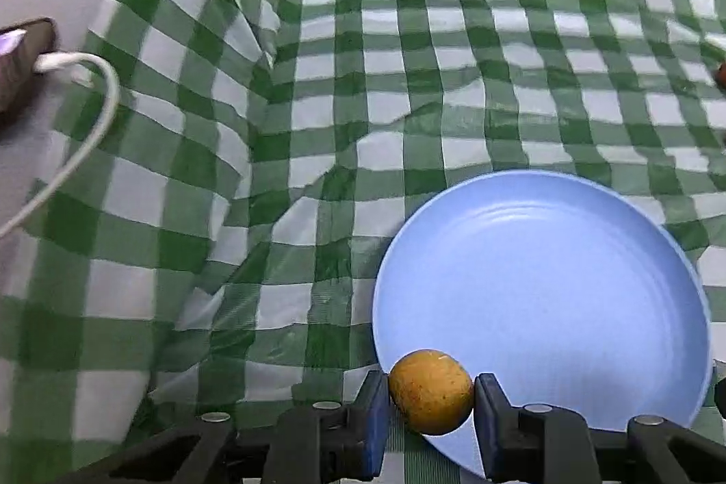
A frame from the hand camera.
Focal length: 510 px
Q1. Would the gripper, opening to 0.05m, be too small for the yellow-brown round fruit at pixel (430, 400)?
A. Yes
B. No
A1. B. No

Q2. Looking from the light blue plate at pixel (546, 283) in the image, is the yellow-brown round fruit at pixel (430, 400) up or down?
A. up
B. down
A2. B. down

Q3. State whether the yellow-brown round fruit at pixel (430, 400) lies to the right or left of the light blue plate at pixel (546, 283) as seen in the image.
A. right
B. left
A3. B. left

